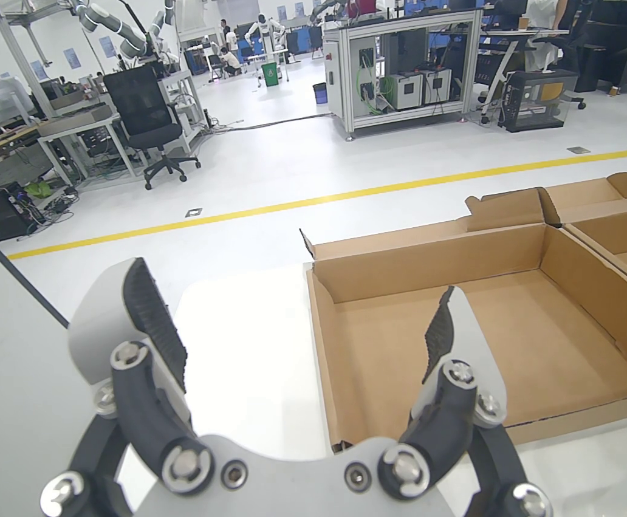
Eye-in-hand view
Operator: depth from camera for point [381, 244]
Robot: Roughly 611 mm.
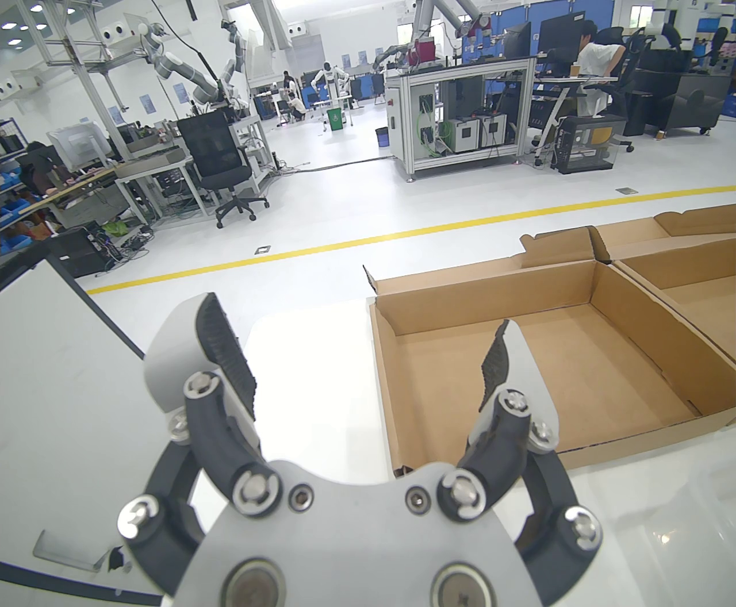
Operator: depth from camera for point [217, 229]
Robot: Roughly 2847 mm.
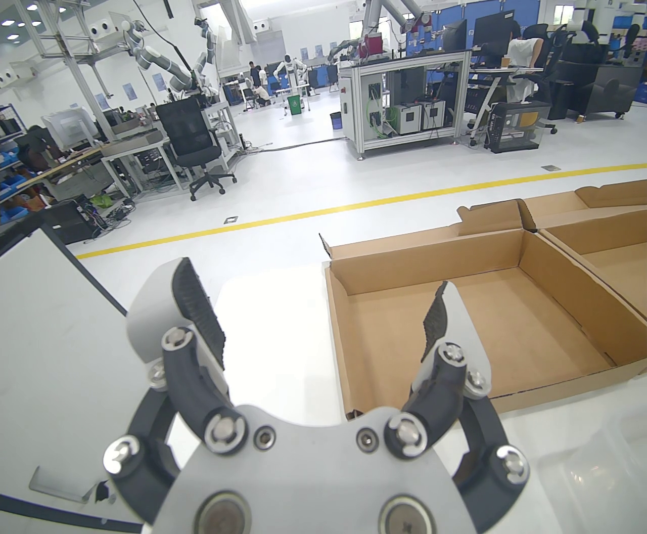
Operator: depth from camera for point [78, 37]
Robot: Roughly 2674 mm.
